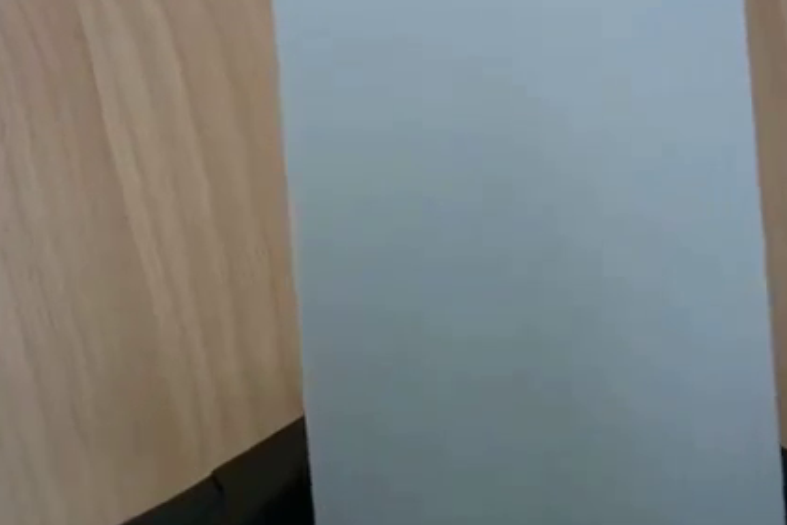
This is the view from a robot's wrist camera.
gripper-frame up/down to the slotted white channel near [516, 109]: Up 5.4 cm
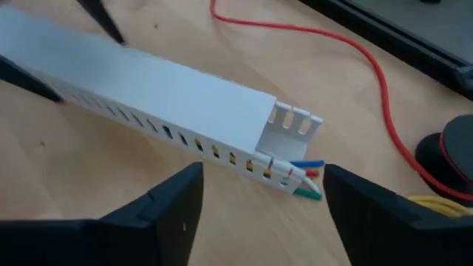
gripper-frame up/down to the slotted white channel near [196, 110]: Up 1.2 cm
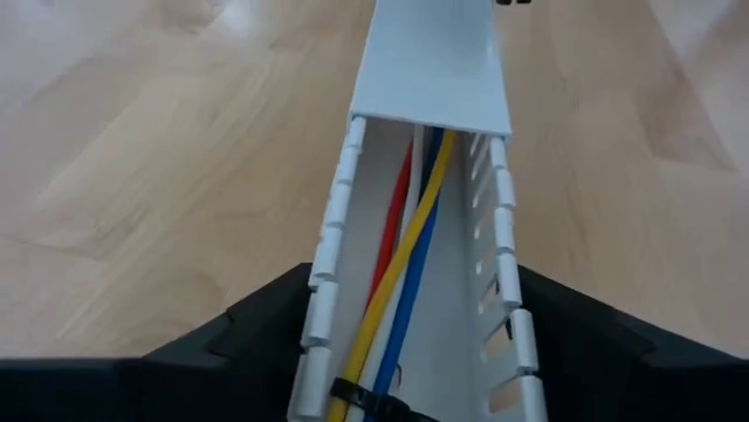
gripper-frame up/down to the white strip near [368, 381]: Down 2.6 cm
